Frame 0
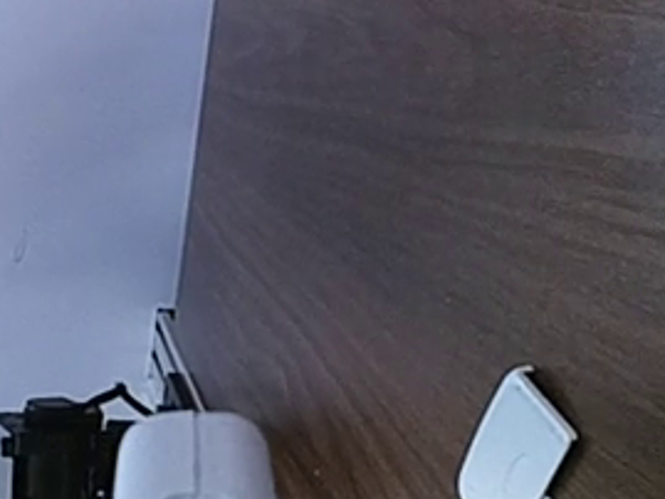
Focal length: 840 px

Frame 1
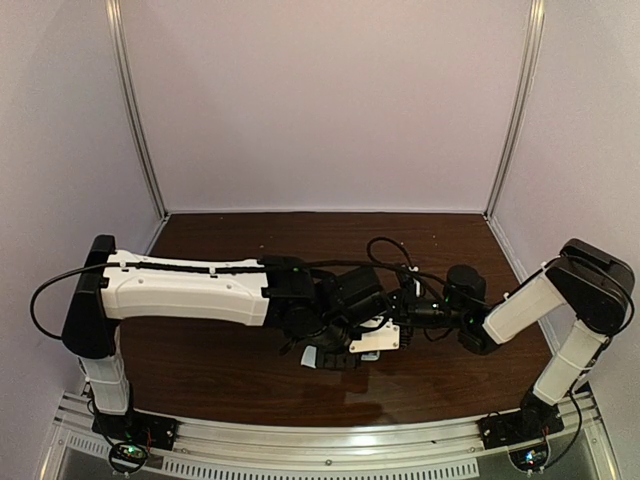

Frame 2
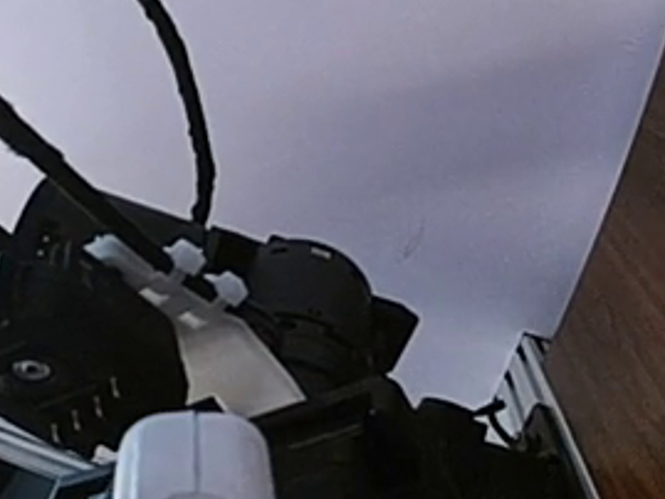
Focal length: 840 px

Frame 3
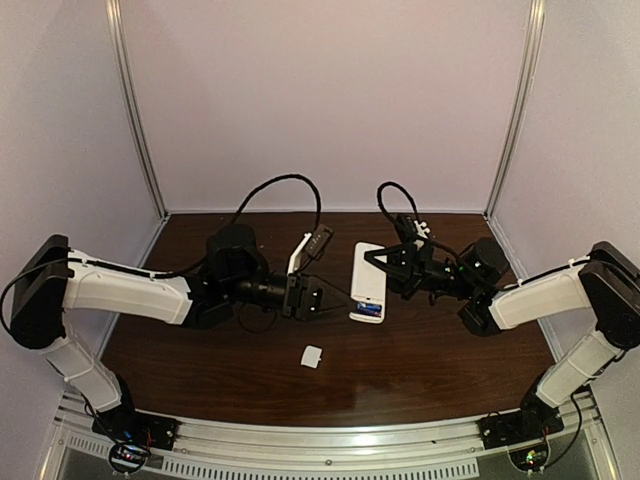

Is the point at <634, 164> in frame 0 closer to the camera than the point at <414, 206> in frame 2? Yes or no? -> Yes
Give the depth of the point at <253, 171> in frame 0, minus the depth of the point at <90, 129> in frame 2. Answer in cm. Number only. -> -20.6
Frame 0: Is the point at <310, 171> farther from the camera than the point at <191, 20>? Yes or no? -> No
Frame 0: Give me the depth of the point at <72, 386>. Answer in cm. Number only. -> 77.7
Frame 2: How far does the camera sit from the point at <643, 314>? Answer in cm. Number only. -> 56.9
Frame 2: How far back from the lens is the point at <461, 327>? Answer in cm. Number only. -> 79.5
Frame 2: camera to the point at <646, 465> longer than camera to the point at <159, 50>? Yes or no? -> No
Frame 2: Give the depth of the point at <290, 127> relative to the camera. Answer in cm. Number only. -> 73.5
